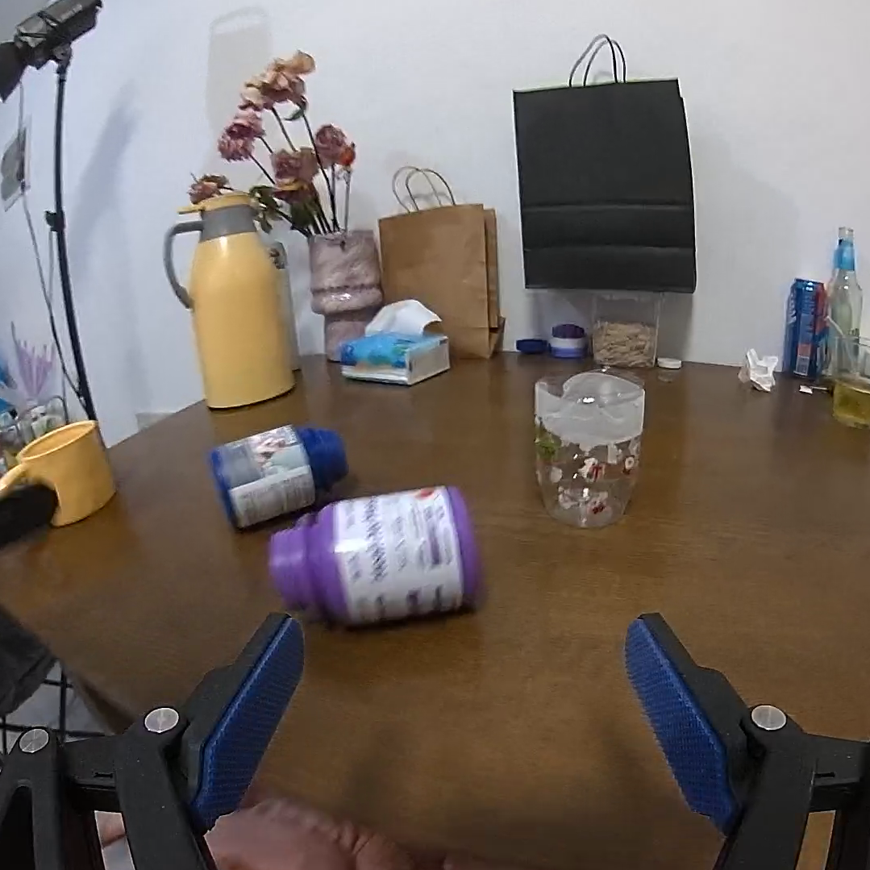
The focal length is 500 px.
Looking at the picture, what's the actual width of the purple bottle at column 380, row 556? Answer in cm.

My estimate is 6.4cm.

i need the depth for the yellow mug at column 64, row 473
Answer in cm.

Somewhere near 35.0cm.

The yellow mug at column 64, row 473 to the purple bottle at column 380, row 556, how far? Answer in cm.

I'd say 35.7cm.

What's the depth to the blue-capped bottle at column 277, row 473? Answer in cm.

It's 33.0cm away.

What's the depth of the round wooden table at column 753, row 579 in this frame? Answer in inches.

10.2in from the camera.

